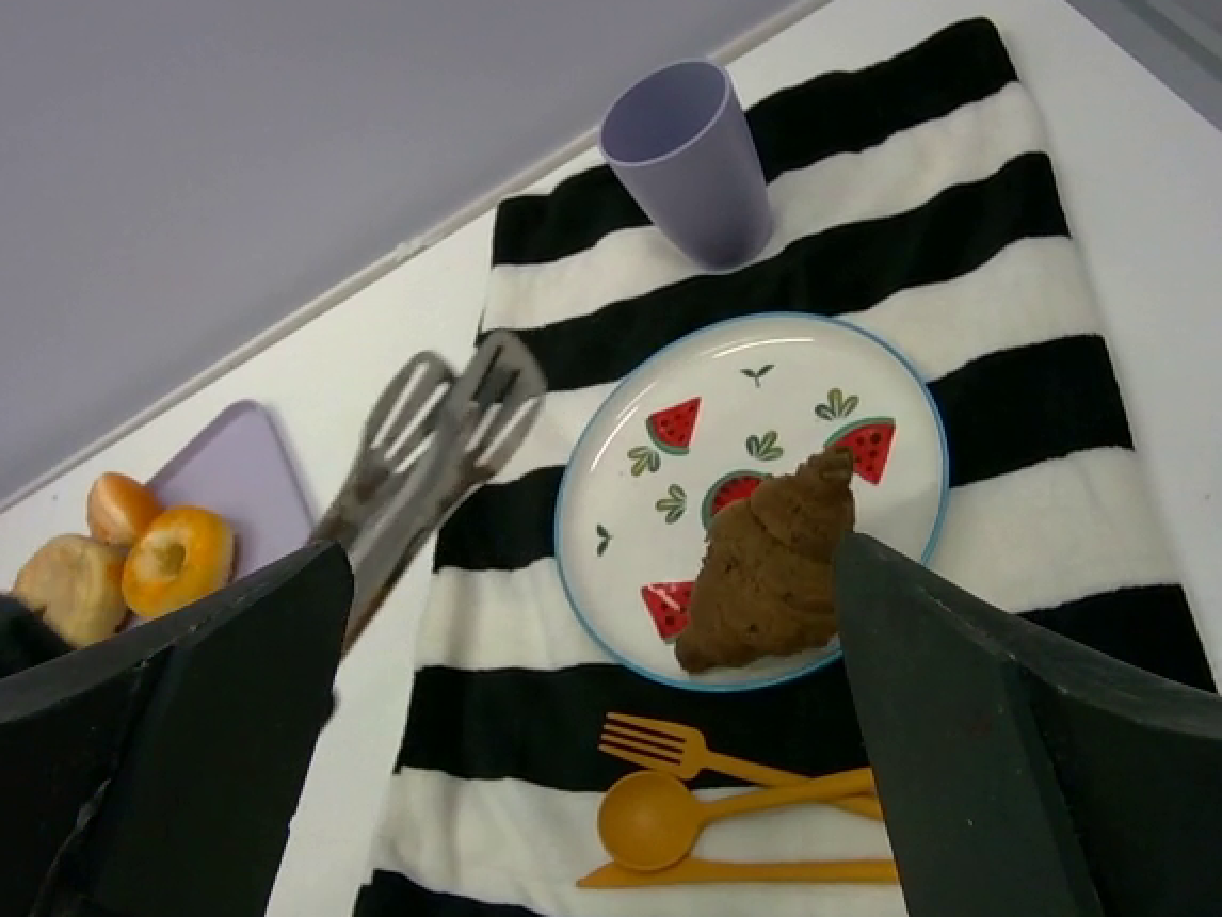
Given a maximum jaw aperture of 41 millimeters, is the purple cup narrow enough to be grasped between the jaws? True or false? False
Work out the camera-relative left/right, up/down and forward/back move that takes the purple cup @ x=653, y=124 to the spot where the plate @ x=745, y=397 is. 48 millimeters to the right, then 158 millimeters down, then 27 millimeters back
